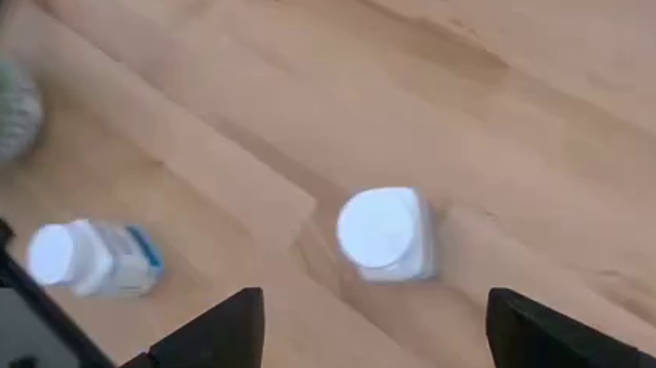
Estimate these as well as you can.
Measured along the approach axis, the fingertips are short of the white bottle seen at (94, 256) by 0.202 m.
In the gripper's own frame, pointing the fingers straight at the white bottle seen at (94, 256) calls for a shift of 0.167 m to the left and 0.082 m down.
